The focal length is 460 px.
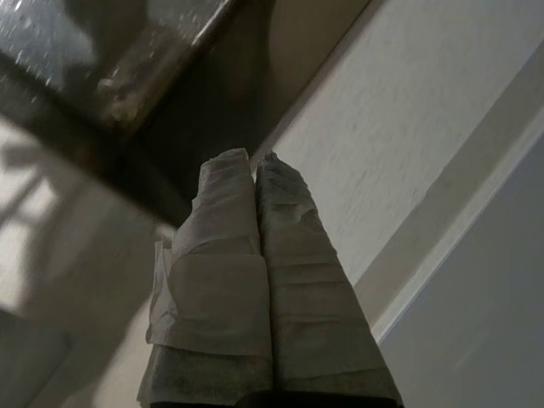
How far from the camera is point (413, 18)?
36.9 centimetres

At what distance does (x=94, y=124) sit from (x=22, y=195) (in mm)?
219

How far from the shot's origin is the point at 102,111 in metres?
0.460

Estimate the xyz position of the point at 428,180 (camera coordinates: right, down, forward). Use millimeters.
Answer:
(137, -21, 437)

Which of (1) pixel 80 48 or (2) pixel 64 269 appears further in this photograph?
(1) pixel 80 48

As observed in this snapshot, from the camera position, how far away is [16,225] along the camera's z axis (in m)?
0.260

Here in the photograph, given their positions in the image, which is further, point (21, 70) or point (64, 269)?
point (21, 70)

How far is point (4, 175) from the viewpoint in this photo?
247mm

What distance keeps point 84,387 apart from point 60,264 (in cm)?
11.2

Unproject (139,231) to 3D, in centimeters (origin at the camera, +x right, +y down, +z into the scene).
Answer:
(-9.0, 1.9, 30.5)

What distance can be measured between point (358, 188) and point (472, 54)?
5.95 inches

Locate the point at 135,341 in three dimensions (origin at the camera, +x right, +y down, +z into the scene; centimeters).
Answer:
(-10.1, 10.2, 33.3)

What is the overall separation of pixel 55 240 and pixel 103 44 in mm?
250

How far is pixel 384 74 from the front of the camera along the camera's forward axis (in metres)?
0.371

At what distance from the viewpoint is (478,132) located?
44.9 cm

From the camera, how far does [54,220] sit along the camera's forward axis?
27.2 centimetres

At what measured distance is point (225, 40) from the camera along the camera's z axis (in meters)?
0.484

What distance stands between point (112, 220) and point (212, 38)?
0.283 m

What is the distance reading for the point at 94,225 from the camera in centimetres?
28.6

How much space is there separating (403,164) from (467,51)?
10.8 centimetres
